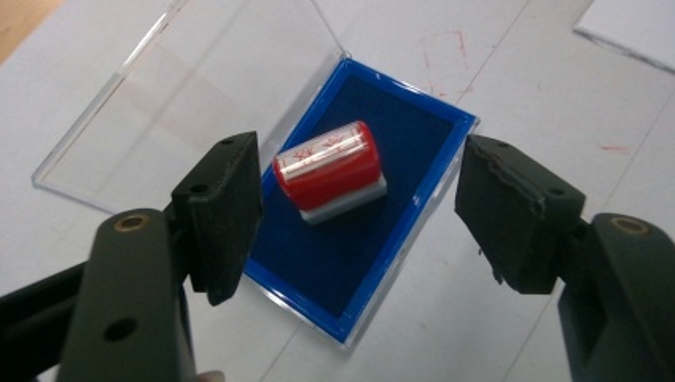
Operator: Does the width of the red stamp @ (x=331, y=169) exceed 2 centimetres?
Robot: yes
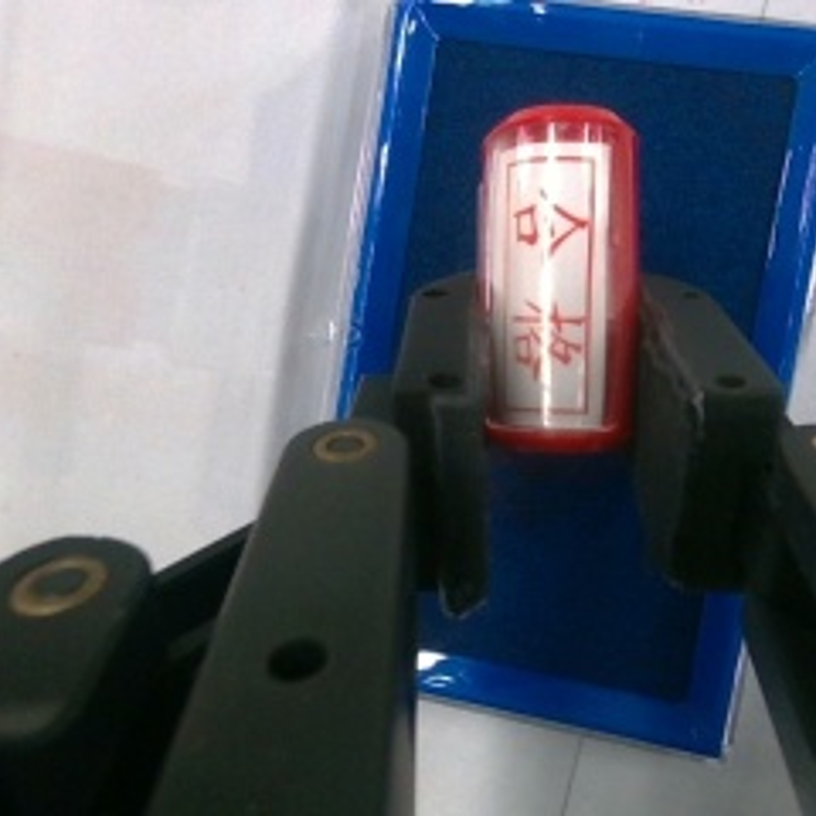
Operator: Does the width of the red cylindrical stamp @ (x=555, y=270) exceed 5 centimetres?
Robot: no
